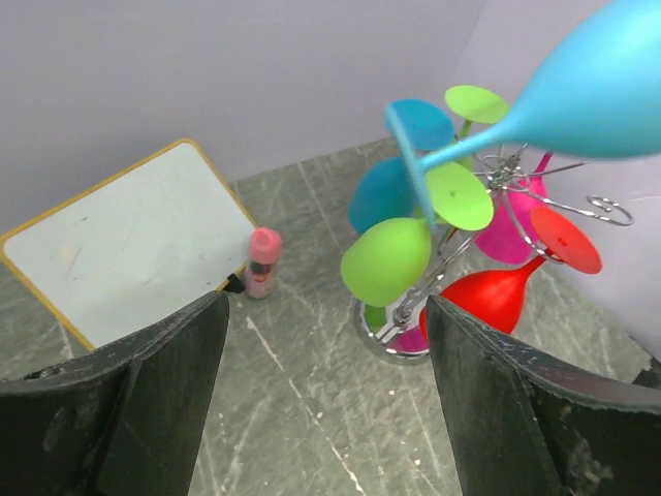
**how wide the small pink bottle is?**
3.7 cm.

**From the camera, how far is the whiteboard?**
51.9 cm.

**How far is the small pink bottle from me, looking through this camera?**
53.7 cm.

